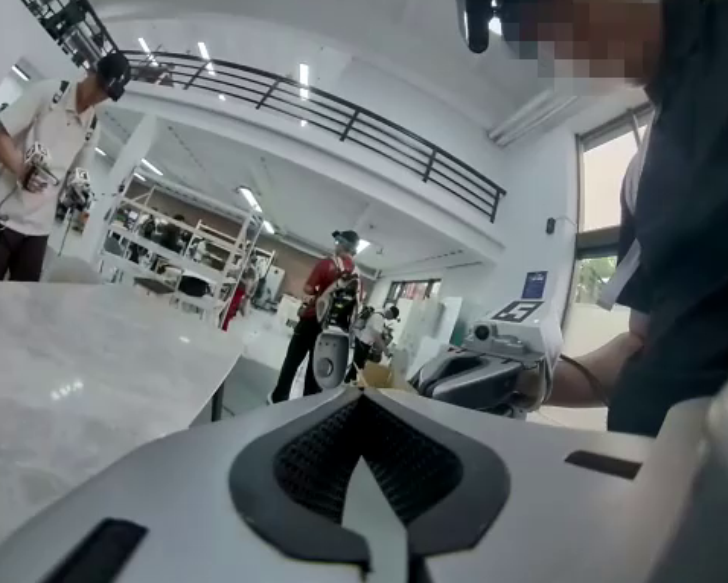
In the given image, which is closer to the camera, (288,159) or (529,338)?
(529,338)

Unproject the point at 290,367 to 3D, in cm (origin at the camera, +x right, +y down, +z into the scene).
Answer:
(-61.9, 64.9, 185.9)

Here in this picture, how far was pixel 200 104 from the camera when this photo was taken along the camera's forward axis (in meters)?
2.02

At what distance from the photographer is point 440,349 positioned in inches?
118.15

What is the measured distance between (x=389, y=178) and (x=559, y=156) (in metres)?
2.52

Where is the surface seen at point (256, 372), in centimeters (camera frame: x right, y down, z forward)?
(-112.7, 86.7, 225.6)

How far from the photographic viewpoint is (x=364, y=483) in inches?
51.14

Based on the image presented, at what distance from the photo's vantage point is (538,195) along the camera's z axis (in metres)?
2.64

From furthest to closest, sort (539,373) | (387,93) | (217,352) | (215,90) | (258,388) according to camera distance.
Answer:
(387,93), (215,90), (258,388), (217,352), (539,373)

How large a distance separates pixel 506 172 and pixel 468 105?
138.1cm

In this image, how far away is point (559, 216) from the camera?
7.380ft

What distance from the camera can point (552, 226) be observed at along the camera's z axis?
2.29m

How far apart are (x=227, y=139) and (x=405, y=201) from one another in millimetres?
2417

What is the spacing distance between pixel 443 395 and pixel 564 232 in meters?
3.10

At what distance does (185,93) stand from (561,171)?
16.996 feet

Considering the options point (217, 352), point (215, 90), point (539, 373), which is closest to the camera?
point (539, 373)

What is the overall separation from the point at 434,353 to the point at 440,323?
0.53m

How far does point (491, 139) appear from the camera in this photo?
3.40 metres

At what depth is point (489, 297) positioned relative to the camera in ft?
10.09

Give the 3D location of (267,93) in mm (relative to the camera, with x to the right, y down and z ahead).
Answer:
(-1363, -2778, 2443)

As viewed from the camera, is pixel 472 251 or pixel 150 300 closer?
pixel 150 300

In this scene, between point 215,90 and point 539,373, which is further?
point 215,90

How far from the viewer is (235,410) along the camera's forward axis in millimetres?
1495
